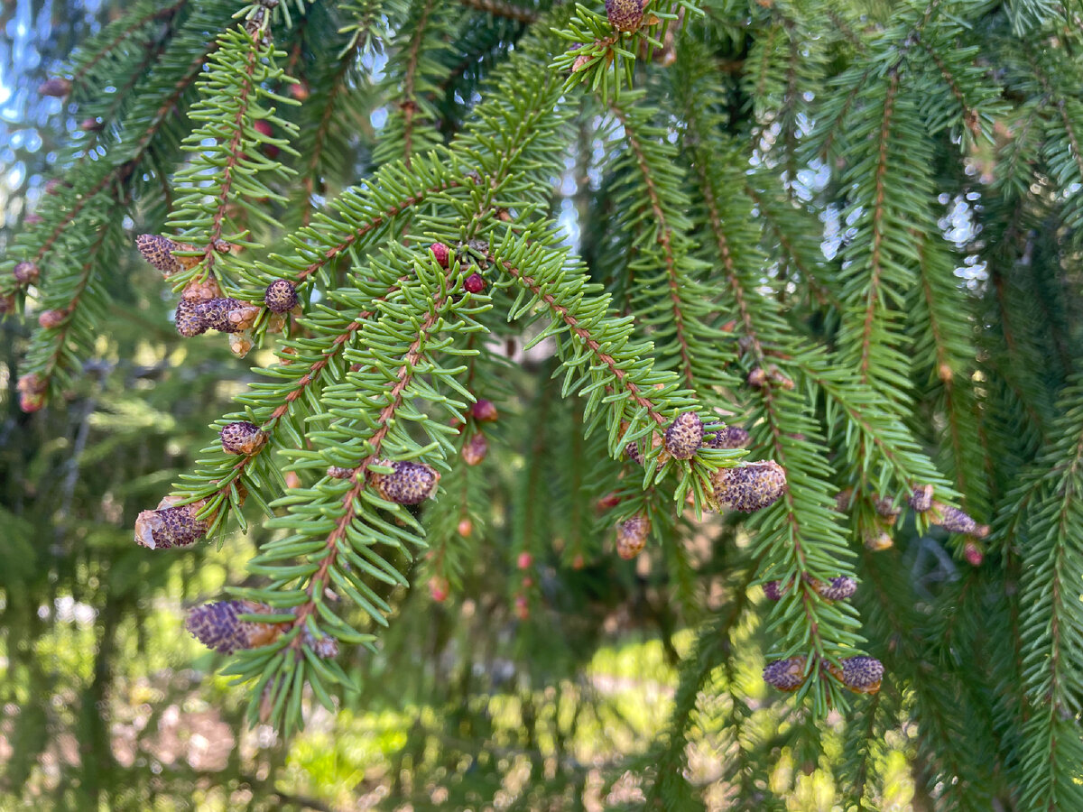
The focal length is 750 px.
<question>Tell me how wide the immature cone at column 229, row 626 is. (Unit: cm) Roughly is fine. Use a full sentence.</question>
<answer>The immature cone at column 229, row 626 is roughly 1 centimeter across.</answer>
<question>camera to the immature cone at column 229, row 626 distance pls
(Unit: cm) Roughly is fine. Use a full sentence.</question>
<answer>The depth of the immature cone at column 229, row 626 is 15 centimeters.</answer>
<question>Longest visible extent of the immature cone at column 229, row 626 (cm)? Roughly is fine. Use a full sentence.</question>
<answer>At full length, the immature cone at column 229, row 626 measures close to 2 centimeters.</answer>
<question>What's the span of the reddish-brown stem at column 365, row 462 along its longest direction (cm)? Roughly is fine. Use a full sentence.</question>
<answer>The estimated length of the reddish-brown stem at column 365, row 462 is 9 centimeters.</answer>
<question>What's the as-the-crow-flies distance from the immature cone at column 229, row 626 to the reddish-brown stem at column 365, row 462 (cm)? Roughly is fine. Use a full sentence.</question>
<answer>Measured in 3D, the distance from the immature cone at column 229, row 626 to the reddish-brown stem at column 365, row 462 is 4 centimeters.</answer>
